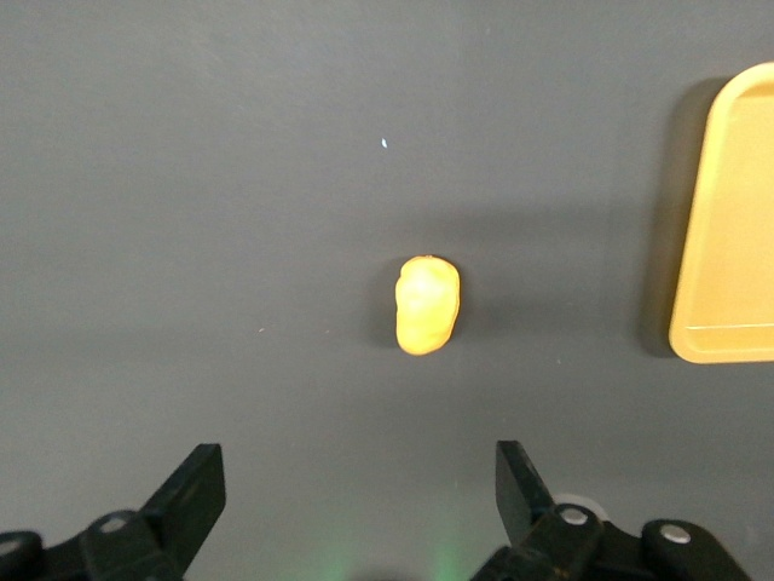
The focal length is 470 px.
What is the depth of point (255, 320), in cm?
46.8
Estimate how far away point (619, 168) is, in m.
0.412
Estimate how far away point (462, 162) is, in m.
0.412
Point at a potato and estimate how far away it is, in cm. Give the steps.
Pixel: (427, 304)
Opposite edges: (428, 256), (428, 354)
Span in the image = 354 − 256 = 98 px
Actual span ≈ 9.0 cm
Distance = focal length × actual span / span in the image = 470 × 9.0 / 98 = 43.2 cm
